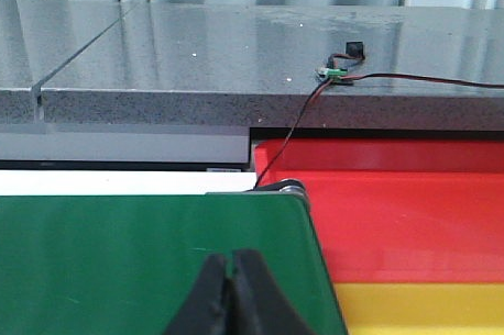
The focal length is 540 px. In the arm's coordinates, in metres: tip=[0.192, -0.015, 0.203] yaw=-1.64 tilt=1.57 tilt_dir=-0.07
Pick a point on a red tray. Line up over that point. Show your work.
Red tray: at (429, 210)
Where the gripper would land: below the picture
Error right in the picture ≈ 0.184 m
Error up in the picture ≈ 0.370 m
Picture right, in the arm's axes = (cos(yaw), sin(yaw)) = (cos(-1.64), sin(-1.64)) = (-0.069, -0.998)
Picture up, in the arm's axes = (-sin(yaw), cos(yaw)) = (0.998, -0.069)
Move = error right × picture right + error up × picture up = 0.184 × (-0.069, -0.998) + 0.370 × (0.998, -0.069) = (0.357, -0.209) m
New position = tip + move = (0.192, -0.015) + (0.357, -0.209) = (0.549, -0.224) m
Distance to move = √(0.357² + (-0.209)²) = 0.414 m
Lined up before the move (within 0.02 m)? 0.414 ≥ 0.02, so no
